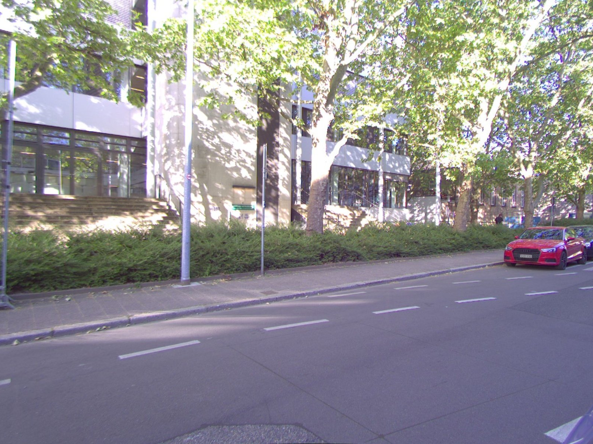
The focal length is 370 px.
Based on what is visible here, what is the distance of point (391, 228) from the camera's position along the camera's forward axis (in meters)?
15.3

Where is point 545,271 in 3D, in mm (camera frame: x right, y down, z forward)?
(7506, 1451, 10767)

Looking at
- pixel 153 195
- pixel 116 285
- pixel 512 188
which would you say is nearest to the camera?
pixel 116 285

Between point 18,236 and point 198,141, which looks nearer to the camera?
point 18,236

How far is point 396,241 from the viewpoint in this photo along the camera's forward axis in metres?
13.2

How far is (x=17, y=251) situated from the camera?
23.0ft

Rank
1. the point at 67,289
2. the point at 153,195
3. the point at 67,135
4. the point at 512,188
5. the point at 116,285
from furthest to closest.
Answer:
1. the point at 512,188
2. the point at 67,135
3. the point at 153,195
4. the point at 116,285
5. the point at 67,289

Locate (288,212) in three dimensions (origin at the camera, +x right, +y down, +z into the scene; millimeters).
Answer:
(-443, -522, 19971)

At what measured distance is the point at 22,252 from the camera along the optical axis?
6940 mm

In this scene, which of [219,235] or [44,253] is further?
[219,235]

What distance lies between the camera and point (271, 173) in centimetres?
1920

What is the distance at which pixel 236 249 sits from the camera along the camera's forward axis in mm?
9492

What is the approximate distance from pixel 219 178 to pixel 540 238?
43.6 feet

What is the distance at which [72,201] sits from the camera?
14354 millimetres

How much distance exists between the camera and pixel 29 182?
17.3 metres

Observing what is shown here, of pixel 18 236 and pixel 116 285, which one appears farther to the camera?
pixel 18 236

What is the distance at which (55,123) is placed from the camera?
17648 millimetres

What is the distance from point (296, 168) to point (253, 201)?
4.13 m

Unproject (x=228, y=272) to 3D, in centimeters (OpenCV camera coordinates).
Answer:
(-164, 118, 902)

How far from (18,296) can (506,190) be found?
166 feet

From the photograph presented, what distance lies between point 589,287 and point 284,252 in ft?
24.3

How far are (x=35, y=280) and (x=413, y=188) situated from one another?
47.5m

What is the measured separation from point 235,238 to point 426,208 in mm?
37219
